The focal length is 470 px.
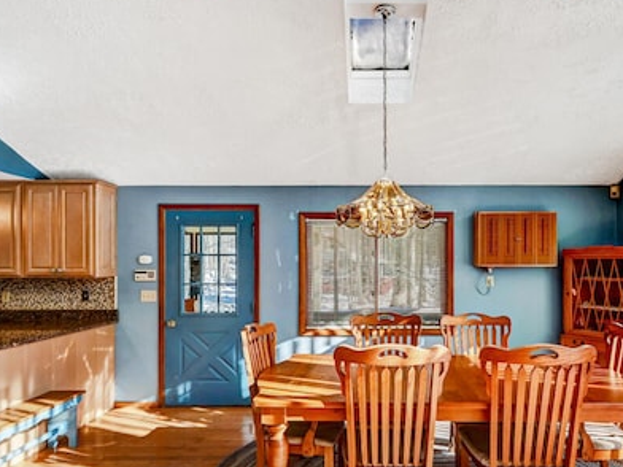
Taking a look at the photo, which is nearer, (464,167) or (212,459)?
(212,459)

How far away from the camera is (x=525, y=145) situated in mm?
3878

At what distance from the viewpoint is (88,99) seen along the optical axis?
3.60 m

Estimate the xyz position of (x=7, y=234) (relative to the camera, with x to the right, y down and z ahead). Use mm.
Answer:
(-2655, 26, 4459)

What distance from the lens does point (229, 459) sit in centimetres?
334

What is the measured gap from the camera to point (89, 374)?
437 cm

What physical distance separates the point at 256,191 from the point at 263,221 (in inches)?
11.9

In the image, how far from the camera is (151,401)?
4695 mm

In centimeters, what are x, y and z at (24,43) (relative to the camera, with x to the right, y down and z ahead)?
(-171, -113, 312)

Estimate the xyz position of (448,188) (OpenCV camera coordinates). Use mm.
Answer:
(1366, -439, 4551)

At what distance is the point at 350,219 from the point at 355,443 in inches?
48.2

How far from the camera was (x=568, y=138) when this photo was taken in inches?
148

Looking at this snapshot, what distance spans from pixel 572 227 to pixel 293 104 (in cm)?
295

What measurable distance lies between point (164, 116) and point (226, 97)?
0.56 m

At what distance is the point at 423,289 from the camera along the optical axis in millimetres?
4601

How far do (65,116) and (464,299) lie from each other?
372 cm

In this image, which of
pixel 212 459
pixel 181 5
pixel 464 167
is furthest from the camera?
pixel 464 167

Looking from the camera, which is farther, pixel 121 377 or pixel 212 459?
pixel 121 377

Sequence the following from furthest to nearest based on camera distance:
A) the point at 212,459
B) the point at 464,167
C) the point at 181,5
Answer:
the point at 464,167 → the point at 212,459 → the point at 181,5

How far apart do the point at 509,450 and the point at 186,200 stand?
12.2 ft

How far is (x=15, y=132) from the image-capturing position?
402 cm

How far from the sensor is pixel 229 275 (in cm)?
474
